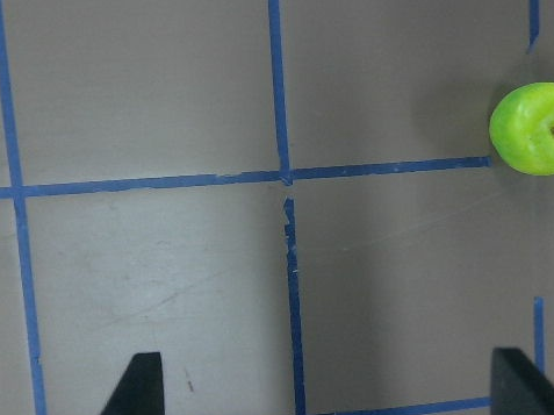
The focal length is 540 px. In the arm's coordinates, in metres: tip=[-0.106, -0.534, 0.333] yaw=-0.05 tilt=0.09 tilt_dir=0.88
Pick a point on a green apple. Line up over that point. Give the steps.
Green apple: at (542, 124)
Where the gripper would land: (279, 215)
Error right in the image ≈ 0.217 m
Error up in the image ≈ 0.076 m
Image right, in the arm's axes = (cos(yaw), sin(yaw)) = (cos(-0.05), sin(-0.05)) = (0.999, -0.050)
Image up, in the arm's axes = (-sin(yaw), cos(yaw)) = (0.050, 0.999)
Move = error right * image right + error up * image up = 0.217 * (0.999, -0.050) + 0.076 * (0.050, 0.999) = (0.221, 0.065) m
Goal = tip + move = (-0.106, -0.534) + (0.221, 0.065) = (0.115, -0.469) m
Distance to move = sqrt(0.221^2 + 0.065^2) = 0.230 m
Lined up before moving (within 0.02 m)? 0.230 >= 0.02, so no
